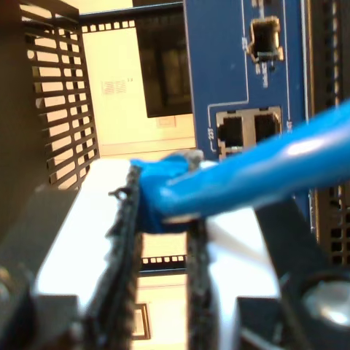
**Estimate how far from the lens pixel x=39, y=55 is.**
0.418 metres

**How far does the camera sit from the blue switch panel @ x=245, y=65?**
0.177 metres

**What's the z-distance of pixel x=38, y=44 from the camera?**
0.419 metres

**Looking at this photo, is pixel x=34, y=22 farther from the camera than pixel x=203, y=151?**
Yep

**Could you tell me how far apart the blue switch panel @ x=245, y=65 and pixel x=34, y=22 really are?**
0.303 metres

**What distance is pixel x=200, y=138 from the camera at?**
0.184 metres

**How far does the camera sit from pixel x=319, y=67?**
0.168 metres

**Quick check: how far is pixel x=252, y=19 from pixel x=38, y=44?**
0.299 metres

